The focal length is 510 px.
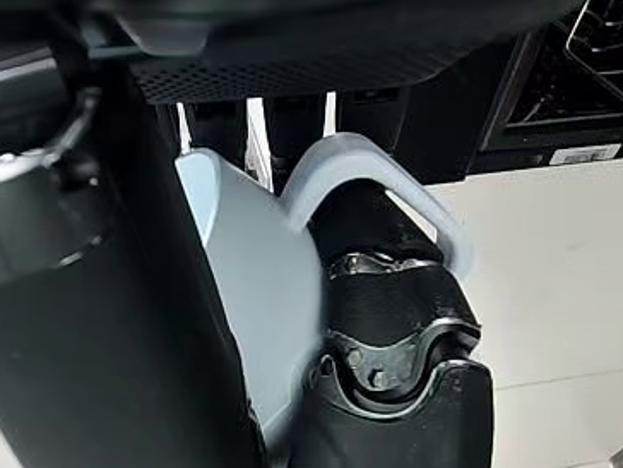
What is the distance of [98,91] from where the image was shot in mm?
59

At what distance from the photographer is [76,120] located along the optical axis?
0.057m

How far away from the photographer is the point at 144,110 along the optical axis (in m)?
0.066

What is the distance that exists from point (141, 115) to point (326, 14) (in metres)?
0.026

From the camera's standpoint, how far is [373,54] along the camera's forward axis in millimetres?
74

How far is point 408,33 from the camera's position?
66 mm

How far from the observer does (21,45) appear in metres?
0.053

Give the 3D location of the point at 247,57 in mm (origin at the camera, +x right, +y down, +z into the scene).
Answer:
(-8, -22, 65)

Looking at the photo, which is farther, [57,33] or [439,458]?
[439,458]

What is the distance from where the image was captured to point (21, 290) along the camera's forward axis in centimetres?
5.9

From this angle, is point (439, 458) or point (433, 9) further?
point (439, 458)

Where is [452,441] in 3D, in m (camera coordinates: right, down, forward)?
(0.029, 0.044, 0.113)

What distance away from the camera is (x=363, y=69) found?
0.258ft

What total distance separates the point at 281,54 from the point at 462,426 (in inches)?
3.39
